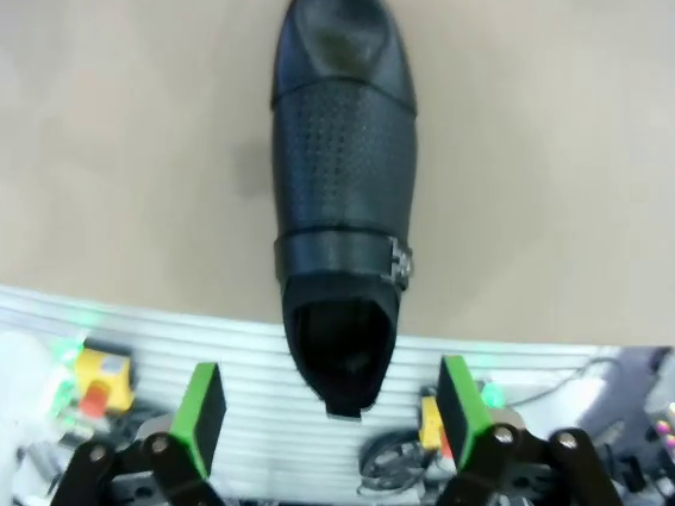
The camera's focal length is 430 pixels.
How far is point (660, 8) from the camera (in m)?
0.210
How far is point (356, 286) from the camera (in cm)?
21.6
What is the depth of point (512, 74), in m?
0.247
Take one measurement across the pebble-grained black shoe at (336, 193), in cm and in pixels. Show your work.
Physical span: about 7.7 cm
Opposite edges: (276, 193), (412, 193)
Span in pixels = 412 - 276 = 136 px
